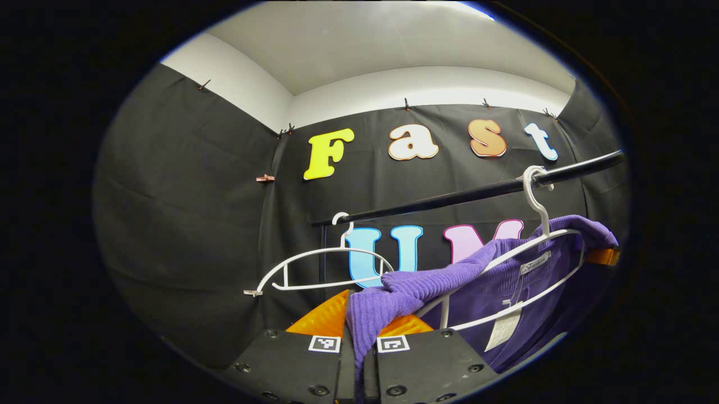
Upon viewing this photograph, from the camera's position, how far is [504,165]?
0.587m

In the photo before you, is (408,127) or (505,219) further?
(408,127)

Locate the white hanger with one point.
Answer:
(545,226)

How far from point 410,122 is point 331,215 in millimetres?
666

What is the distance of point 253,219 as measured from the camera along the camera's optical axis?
2.917 feet

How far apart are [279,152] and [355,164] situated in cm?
60.4

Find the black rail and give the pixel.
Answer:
(466,196)

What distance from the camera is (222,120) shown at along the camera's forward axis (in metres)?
0.706

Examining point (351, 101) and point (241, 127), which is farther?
point (351, 101)

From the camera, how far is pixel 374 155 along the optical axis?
81.7cm

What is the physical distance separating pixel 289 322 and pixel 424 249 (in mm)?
819

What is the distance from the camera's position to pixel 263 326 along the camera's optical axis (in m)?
0.712

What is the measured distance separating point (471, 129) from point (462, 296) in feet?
2.856

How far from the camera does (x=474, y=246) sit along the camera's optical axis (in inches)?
21.83

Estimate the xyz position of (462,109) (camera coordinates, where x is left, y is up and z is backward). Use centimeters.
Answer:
(-56.3, 58.9, -73.5)

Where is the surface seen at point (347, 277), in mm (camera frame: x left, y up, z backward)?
(49, -350, -699)

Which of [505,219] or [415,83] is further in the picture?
[415,83]

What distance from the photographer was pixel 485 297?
143mm

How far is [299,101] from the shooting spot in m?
1.549
